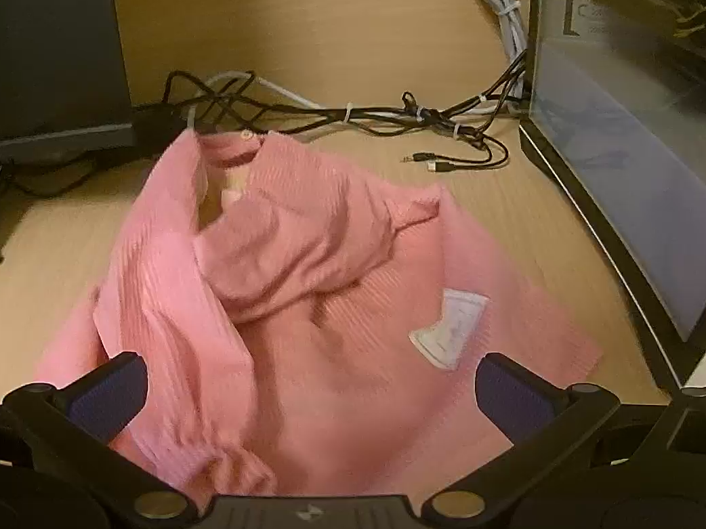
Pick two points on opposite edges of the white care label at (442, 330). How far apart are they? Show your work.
True span ≈ 4.6 cm
Edge pixels: (428, 359), (463, 291)
Span in the image = √((463 - 428)² + (359 - 291)²) = 76 px
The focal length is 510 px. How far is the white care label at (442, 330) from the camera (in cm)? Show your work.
Depth = focal length × true span / span in the image = 510 × 4.6 / 76 = 30.9 cm
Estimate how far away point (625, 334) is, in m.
0.302
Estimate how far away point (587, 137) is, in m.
0.370
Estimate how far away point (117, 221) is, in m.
0.461
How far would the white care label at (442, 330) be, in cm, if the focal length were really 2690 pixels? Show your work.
Depth = focal length × true span / span in the image = 2690 × 4.6 / 76 = 162.8 cm
